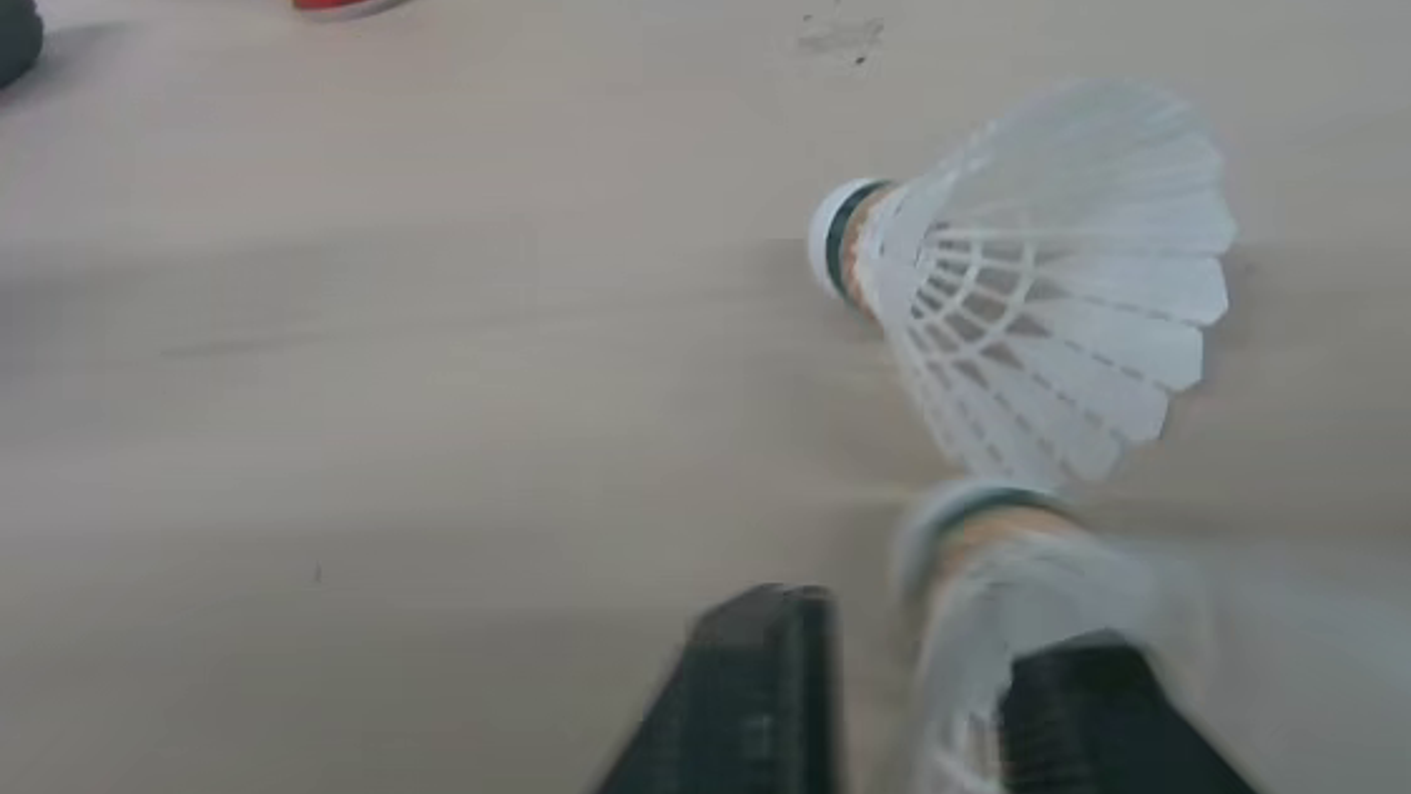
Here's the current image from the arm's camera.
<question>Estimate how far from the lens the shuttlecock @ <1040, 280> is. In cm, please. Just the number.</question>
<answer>17.3</answer>
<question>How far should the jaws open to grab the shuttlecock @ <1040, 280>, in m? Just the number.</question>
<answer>0.062</answer>
